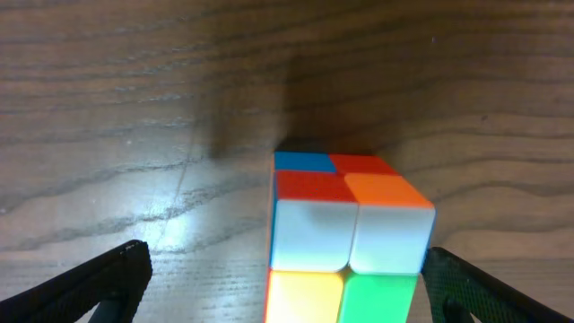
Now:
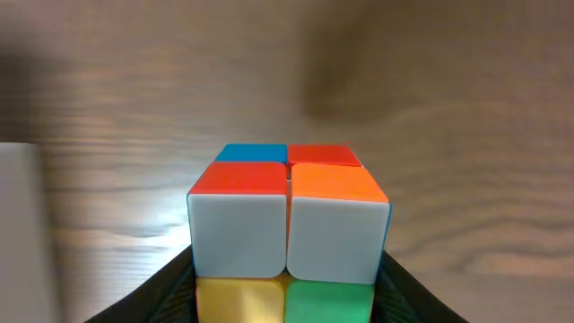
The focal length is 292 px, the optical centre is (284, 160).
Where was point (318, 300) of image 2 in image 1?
moved
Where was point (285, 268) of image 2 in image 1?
moved
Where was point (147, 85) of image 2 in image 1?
out of view
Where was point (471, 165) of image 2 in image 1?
[443, 103]
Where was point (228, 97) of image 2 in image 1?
out of view
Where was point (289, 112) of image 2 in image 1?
[145, 15]
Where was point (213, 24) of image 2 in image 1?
out of view
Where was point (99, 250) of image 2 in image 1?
out of view
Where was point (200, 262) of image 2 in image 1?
moved
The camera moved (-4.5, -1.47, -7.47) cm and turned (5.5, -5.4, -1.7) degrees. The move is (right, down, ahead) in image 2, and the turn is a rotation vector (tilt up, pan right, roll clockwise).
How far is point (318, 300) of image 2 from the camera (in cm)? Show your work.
In image 1: it moved, so can't triangulate
Depth by eye ≈ 8.2 cm
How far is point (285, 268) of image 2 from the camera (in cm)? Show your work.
In image 1: it moved, so can't triangulate
Depth by eye ≈ 8.1 cm
